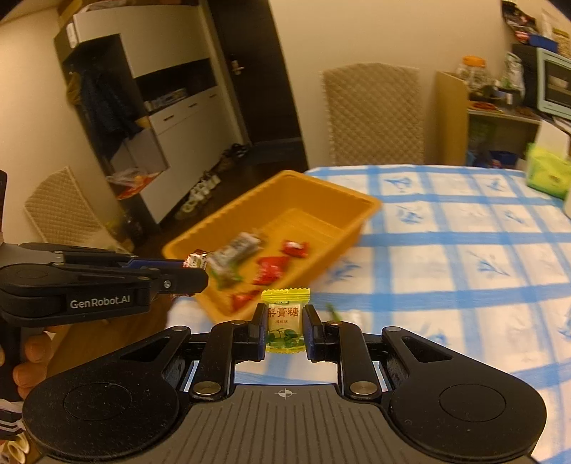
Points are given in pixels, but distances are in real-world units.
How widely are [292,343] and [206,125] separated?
2.807 metres

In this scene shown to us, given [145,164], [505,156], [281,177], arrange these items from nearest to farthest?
[281,177], [505,156], [145,164]

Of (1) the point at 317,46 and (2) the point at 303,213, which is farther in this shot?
(1) the point at 317,46

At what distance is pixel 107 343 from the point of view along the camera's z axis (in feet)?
4.286

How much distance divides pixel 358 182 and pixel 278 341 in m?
0.471

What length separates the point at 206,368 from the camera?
0.065 meters

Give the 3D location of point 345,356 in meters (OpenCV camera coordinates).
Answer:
(0.018, 0.032, 0.073)

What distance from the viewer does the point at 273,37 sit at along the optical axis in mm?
2215

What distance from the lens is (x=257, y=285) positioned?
14.94 inches

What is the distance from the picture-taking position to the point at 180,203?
89.14 inches

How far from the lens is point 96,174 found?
1664mm

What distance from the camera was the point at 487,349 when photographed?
0.722ft

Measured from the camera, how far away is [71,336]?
138.5 centimetres

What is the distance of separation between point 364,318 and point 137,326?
1510mm

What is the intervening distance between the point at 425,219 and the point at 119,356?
17.77 inches

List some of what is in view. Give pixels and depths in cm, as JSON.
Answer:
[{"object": "yellow candy", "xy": [284, 319], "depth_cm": 13.6}]

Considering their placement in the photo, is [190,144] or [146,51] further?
[190,144]

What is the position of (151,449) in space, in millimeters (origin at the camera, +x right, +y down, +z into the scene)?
(-25, 38, 35)
